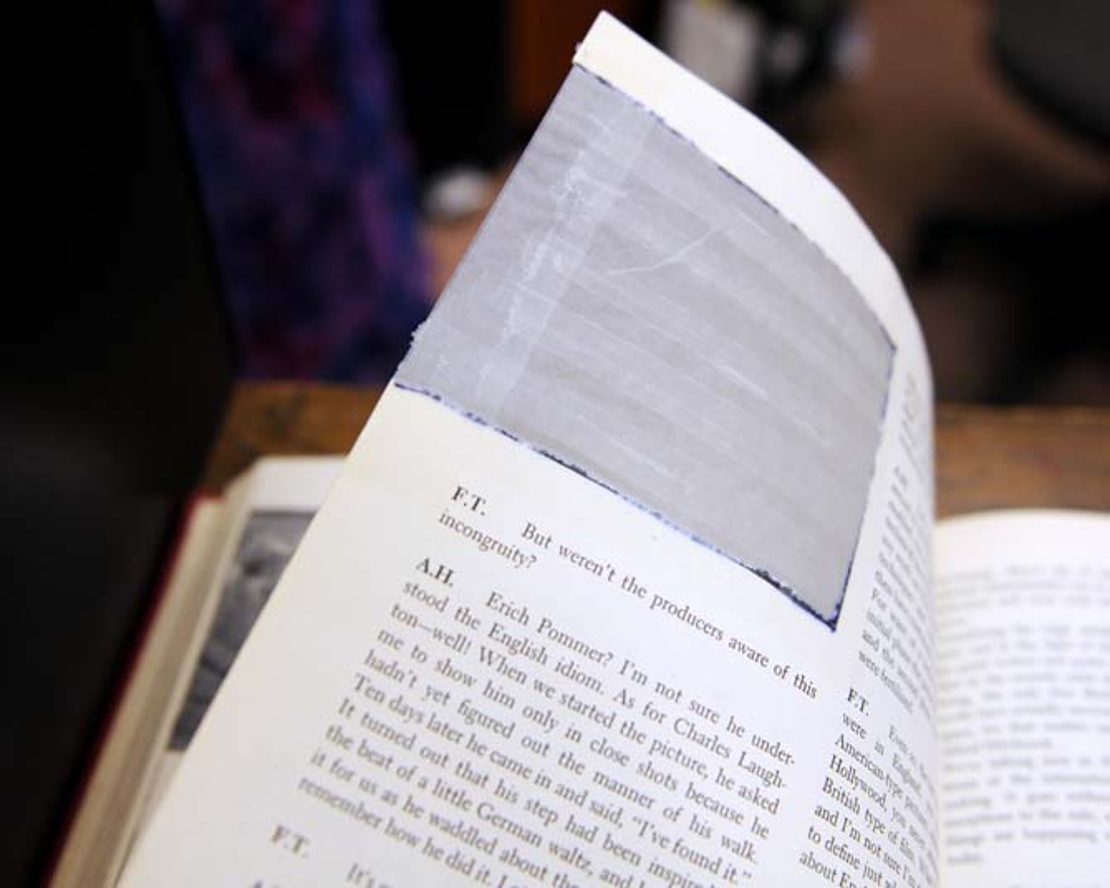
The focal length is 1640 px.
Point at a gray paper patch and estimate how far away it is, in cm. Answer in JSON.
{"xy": [670, 342], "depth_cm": 34.9}
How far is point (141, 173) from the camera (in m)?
0.40
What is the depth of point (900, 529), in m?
0.38
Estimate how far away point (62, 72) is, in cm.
36.2
